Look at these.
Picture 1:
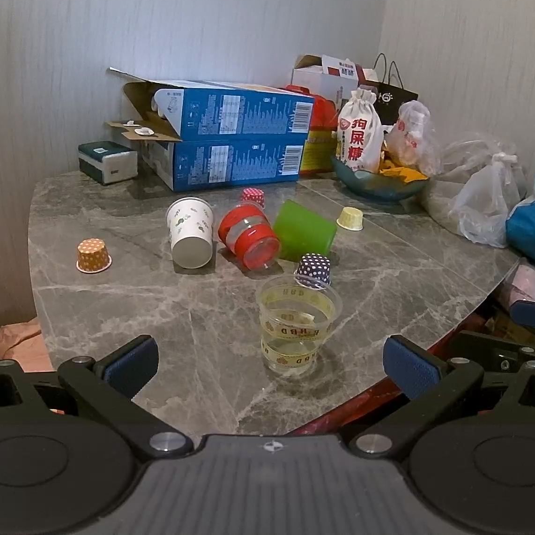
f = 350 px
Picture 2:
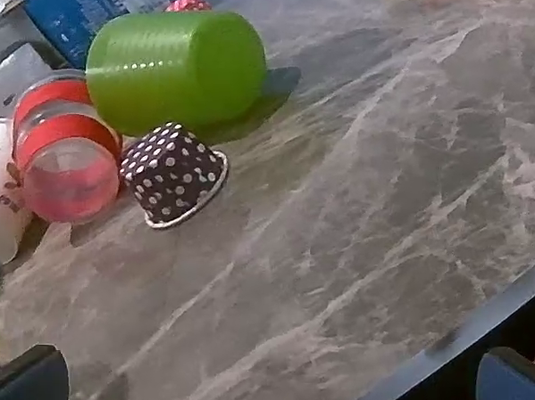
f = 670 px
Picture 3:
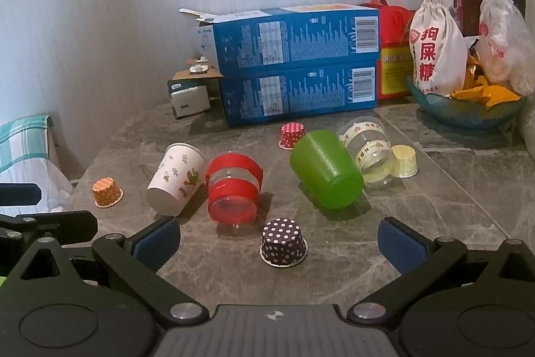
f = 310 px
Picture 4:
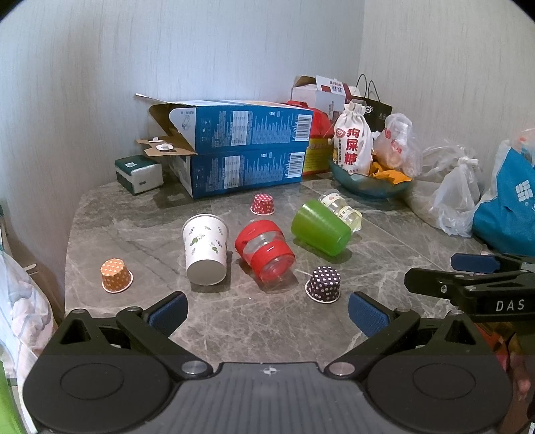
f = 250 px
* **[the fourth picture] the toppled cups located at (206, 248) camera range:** 12.3 inches
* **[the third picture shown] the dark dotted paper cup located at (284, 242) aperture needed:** 1.9 inches
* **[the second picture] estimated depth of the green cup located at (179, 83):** 13.0 inches
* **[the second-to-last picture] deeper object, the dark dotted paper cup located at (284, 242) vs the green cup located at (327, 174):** the green cup
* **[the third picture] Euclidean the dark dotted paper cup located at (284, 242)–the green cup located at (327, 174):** 3.9 inches
